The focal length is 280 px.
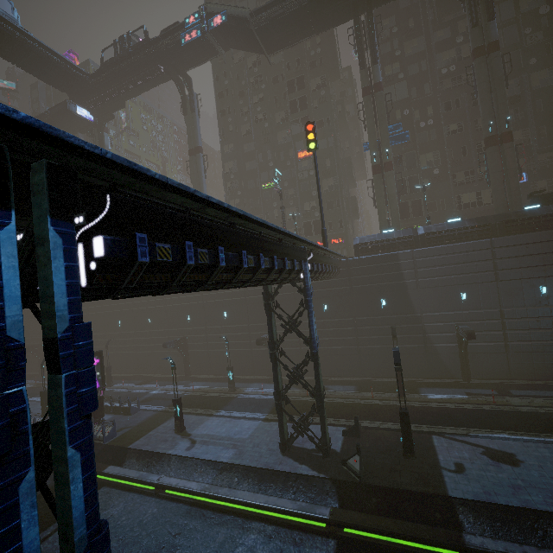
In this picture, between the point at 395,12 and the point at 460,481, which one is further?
the point at 395,12

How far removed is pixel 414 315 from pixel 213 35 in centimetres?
4075

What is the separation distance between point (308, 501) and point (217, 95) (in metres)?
52.4

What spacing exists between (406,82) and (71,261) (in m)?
43.4

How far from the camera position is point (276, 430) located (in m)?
19.2

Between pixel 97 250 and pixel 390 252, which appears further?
pixel 390 252

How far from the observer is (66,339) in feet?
12.6

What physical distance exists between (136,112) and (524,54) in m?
74.6

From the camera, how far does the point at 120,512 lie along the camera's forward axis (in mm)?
14719

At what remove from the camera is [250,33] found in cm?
3133

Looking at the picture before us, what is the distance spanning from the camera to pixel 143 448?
18.9 meters

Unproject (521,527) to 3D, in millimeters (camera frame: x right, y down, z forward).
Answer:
(9641, 9880, 10883)

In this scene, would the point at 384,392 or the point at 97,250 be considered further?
the point at 384,392

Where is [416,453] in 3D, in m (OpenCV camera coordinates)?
(7.70, 9.70, 15.17)

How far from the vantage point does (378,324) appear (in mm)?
26812

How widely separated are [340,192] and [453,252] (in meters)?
18.7

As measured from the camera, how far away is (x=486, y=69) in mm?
27047

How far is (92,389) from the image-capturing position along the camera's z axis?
13.3 feet

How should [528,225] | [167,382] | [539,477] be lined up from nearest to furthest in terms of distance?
[539,477] < [528,225] < [167,382]

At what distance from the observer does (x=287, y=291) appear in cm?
3025

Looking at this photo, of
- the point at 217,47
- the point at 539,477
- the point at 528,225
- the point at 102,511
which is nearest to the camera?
the point at 539,477

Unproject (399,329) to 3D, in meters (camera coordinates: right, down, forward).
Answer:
(11.63, 5.02, 26.11)

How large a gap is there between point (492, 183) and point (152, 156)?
239 feet
